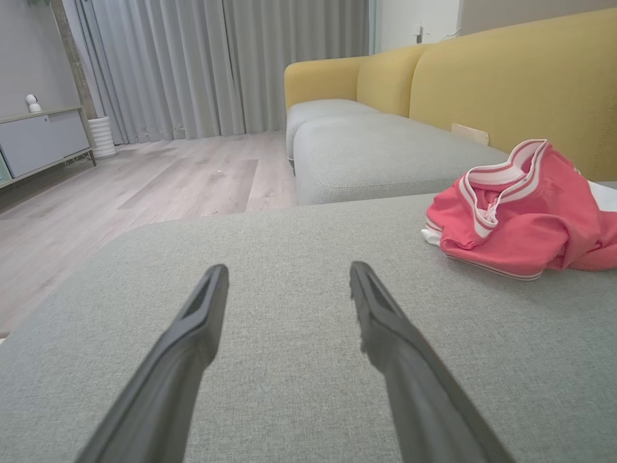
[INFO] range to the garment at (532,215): 29 cm
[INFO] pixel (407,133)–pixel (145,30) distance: 353 cm
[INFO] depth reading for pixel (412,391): 6 cm
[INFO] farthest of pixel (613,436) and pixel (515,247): pixel (515,247)
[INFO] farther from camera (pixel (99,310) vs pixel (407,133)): pixel (407,133)
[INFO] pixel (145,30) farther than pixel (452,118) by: 200 cm
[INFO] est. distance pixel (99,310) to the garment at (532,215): 43 cm
